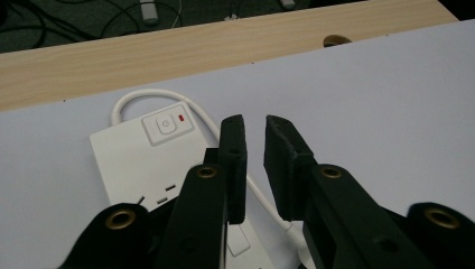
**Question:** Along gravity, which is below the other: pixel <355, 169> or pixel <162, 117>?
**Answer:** The one that's lower is pixel <355, 169>.

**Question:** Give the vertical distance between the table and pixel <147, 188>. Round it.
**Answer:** Relative to the table, the height of pixel <147, 188> is 1 in.

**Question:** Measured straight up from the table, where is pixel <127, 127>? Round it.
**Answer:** Measured up from the table, pixel <127, 127> is at 1 in.

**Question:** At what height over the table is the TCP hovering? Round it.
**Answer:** The fingertips are 4 in off the table.

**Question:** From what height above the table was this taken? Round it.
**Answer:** The lens's height over the table is 8 in.

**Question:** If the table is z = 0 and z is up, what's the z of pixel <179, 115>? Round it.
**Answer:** Measured up from the table, pixel <179, 115> is at 1 in.

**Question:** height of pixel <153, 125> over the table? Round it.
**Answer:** Relative to the table, the height of pixel <153, 125> is 1 in.

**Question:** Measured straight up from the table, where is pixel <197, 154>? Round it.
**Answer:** Pixel <197, 154> is 1 in above the table.

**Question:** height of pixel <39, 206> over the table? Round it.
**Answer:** Relative to the table, the height of pixel <39, 206> is 0 in.

